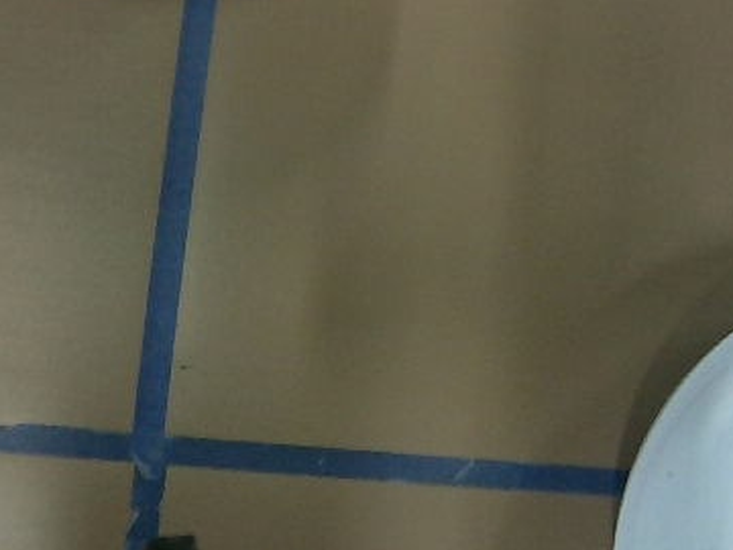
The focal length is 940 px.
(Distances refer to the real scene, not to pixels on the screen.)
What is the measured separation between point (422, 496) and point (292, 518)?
1.73 inches

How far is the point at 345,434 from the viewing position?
0.319 m

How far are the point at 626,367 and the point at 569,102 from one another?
9.5 centimetres

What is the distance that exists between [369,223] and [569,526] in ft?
0.418

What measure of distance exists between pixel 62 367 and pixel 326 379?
0.084 meters

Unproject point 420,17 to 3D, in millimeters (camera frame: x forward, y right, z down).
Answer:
(308, 18, -85)

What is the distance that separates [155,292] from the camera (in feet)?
1.003

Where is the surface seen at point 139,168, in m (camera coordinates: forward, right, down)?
(0.301, -0.072, -0.034)

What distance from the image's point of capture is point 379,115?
30.9cm

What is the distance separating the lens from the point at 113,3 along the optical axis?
0.295m

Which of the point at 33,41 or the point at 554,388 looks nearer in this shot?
the point at 33,41

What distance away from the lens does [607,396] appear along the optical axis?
330 millimetres

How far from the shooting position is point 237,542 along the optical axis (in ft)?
1.042

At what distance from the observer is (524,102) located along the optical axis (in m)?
0.315

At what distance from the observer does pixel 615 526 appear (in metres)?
0.334

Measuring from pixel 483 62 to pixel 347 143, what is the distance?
54 mm

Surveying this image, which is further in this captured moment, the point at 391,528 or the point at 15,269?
the point at 391,528

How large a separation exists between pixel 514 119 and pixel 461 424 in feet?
0.345

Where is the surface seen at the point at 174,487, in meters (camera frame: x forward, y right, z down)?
(0.312, -0.062, 0.068)

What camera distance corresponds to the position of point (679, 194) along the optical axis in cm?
32.6

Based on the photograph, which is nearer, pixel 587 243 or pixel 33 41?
pixel 33 41
